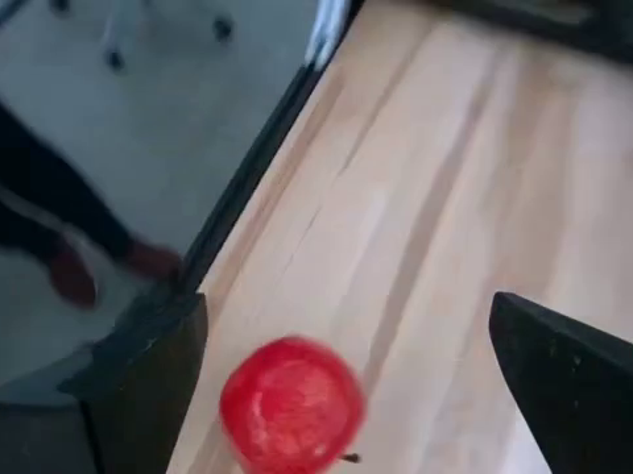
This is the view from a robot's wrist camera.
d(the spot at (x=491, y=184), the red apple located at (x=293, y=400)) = 23.5 cm
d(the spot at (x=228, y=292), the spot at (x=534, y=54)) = 35.2 cm
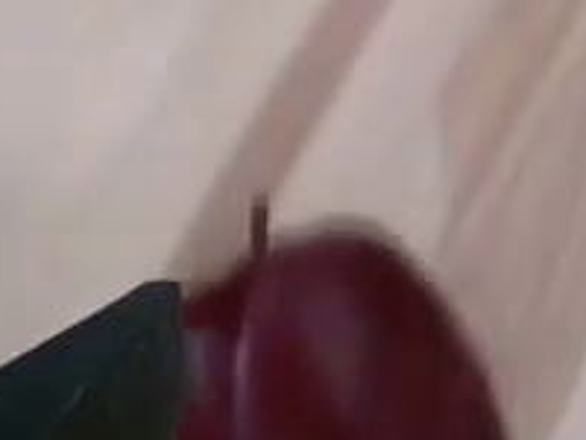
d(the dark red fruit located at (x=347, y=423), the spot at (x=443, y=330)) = 3.5 cm
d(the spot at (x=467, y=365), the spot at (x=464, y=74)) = 8.7 cm
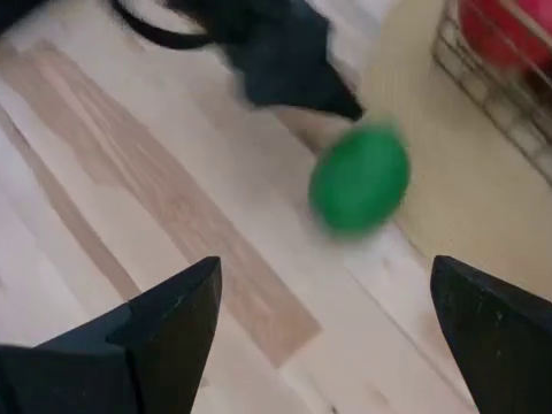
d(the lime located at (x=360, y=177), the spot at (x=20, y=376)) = 22.9 cm
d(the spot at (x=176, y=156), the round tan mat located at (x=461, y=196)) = 24.0 cm
